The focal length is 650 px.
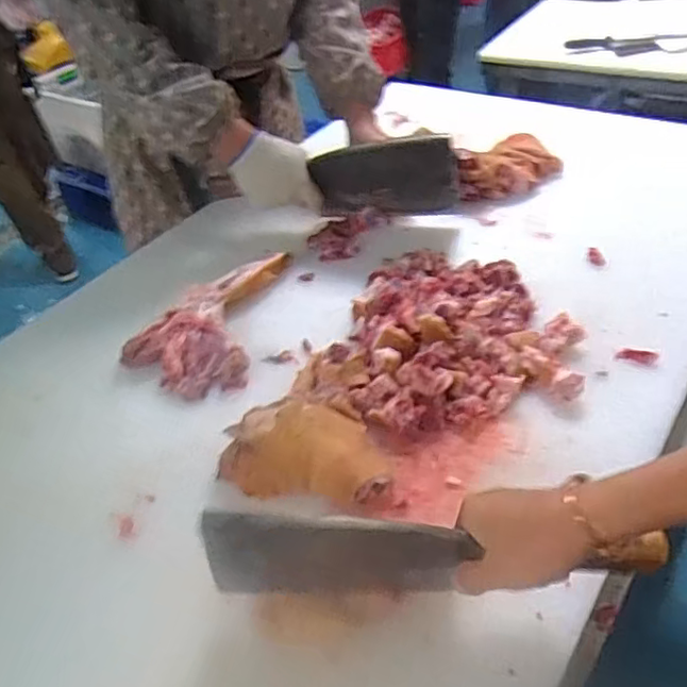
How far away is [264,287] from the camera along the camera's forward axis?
2.832 ft

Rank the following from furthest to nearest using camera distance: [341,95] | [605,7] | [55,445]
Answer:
[605,7] > [341,95] > [55,445]

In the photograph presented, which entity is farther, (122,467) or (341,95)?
(341,95)

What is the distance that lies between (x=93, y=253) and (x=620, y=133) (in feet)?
5.904

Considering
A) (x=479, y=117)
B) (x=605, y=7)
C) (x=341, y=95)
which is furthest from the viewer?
(x=605, y=7)

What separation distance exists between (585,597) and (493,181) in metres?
0.654

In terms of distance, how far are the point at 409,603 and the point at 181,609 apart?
19.3 cm

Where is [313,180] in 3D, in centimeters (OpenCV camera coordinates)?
(-4.4, -23.7, 94.4)

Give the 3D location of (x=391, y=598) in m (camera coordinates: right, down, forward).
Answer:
(0.040, 0.213, 0.544)

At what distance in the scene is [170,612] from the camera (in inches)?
21.69

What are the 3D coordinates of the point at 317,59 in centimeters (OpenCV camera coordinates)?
(-4.0, -43.5, 99.5)

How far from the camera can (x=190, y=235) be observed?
3.225ft

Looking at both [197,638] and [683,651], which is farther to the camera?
[683,651]

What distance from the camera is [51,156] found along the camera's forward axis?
237.0 centimetres

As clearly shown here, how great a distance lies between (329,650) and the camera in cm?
52.1

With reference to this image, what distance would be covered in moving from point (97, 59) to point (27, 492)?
1.723ft

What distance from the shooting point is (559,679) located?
493 mm

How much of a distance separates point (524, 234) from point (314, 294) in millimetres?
320

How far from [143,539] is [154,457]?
0.098 metres

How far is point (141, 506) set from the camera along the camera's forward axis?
25.27 inches

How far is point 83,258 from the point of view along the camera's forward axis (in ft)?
7.558

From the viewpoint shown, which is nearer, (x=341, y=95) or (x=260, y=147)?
(x=260, y=147)

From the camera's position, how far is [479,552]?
1.593ft
